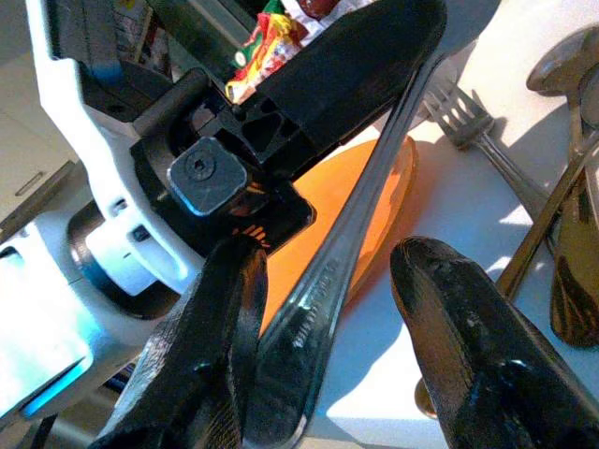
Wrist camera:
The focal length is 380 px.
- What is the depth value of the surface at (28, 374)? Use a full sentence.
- From where the picture was taken, the surface at (28, 374) is about 0.103 metres away.
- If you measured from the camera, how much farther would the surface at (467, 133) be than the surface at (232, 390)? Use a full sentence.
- Taking the surface at (232, 390) as the reference, the surface at (467, 133) is farther away by 0.153 metres.
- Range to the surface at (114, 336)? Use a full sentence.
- The surface at (114, 336) lies at roughly 0.106 metres from the camera.
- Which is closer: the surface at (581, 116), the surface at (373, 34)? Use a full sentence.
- Weighing the surface at (581, 116) against the surface at (373, 34) for camera distance, the nearer is the surface at (373, 34).
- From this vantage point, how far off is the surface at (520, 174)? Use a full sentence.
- The estimated depth of the surface at (520, 174) from the camera is 0.168 metres.
